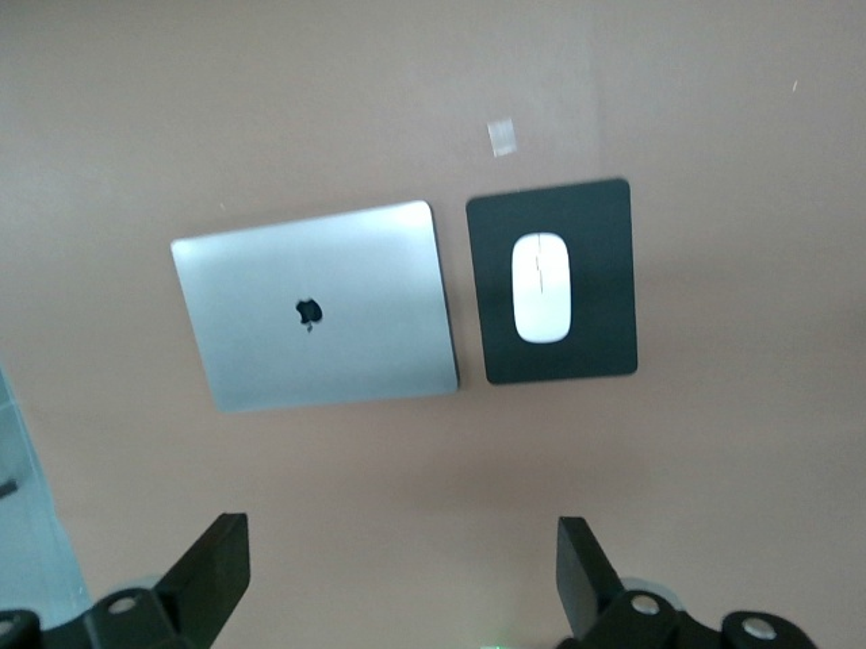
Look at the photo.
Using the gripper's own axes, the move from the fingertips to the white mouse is 11.5 centimetres to the right, 10.5 centimetres up and 39.0 centimetres forward.
